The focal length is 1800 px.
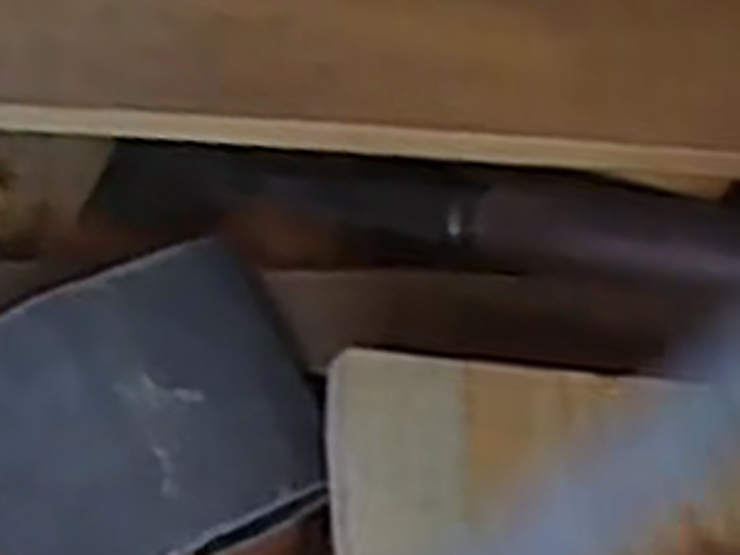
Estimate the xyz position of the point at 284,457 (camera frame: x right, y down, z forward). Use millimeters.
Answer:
(-27, 57, 573)

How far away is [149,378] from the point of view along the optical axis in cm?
58.0

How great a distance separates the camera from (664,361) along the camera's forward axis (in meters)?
0.614

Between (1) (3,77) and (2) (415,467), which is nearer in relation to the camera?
(2) (415,467)

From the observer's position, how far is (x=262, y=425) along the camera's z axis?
0.577 m

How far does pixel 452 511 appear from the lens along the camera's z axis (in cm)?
52.1

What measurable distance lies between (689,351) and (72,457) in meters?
0.210

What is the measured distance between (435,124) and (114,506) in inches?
6.80

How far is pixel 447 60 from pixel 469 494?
0.182 m

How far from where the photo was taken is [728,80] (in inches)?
25.05

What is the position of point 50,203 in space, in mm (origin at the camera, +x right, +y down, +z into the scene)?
(-115, -26, 660)

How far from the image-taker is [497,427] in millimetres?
538

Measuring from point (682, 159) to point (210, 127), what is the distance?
165mm

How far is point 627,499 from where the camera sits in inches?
21.13

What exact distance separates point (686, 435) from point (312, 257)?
0.535 ft

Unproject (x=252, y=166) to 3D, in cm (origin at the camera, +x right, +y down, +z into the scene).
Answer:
(-4.1, -3.9, 64.8)

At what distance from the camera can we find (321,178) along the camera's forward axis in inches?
25.46

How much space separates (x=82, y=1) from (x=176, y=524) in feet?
0.691

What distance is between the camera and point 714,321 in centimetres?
61.1
